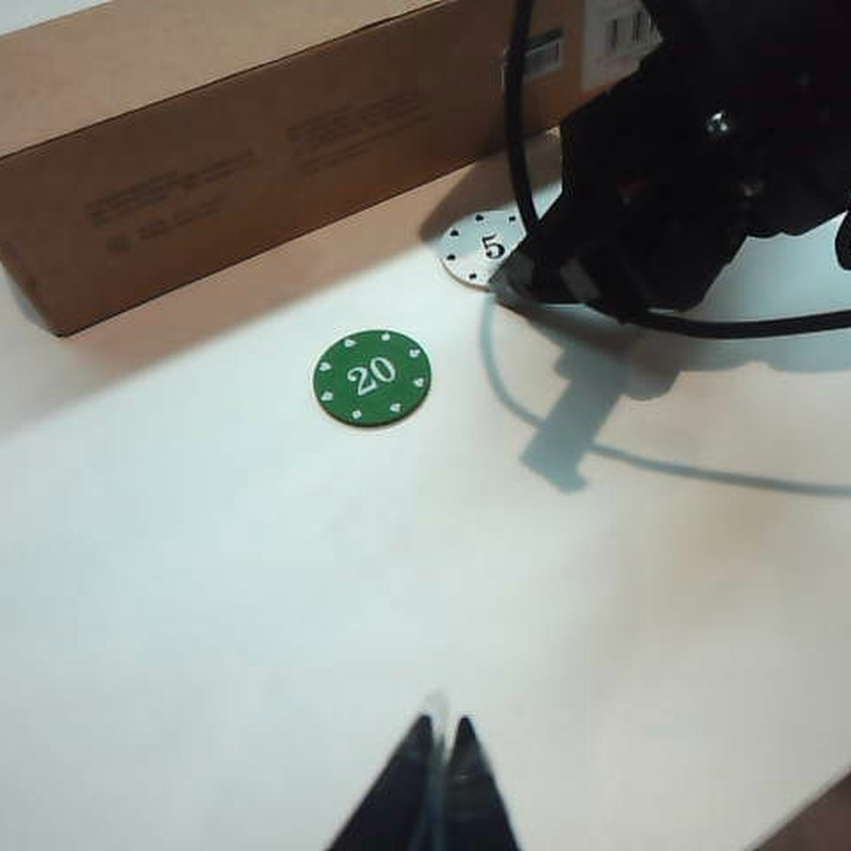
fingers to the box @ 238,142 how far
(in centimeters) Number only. 22.4
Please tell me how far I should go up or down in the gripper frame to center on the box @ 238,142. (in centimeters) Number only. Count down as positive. -3.4
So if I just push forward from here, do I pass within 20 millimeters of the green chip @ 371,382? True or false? False
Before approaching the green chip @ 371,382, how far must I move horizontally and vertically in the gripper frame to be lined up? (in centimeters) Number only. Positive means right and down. [-4.0, 3.4]
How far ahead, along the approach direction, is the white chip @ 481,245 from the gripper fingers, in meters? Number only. 0.227
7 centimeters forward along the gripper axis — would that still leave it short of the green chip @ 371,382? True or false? True
